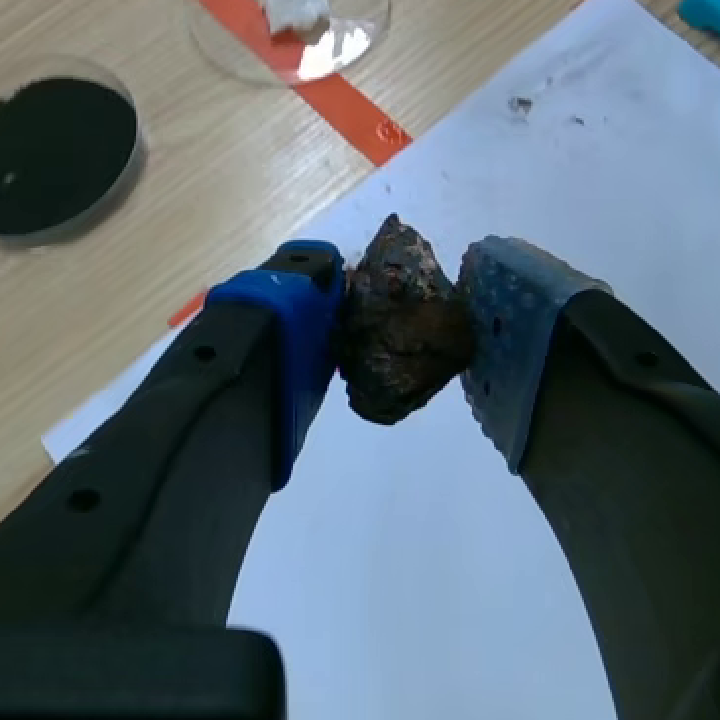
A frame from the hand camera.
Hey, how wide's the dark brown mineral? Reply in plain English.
I'd say 2.5 cm.
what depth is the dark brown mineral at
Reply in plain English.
It's roughly 13.9 cm from the lens.
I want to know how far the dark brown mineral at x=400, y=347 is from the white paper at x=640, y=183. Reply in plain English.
19.7 cm or so.
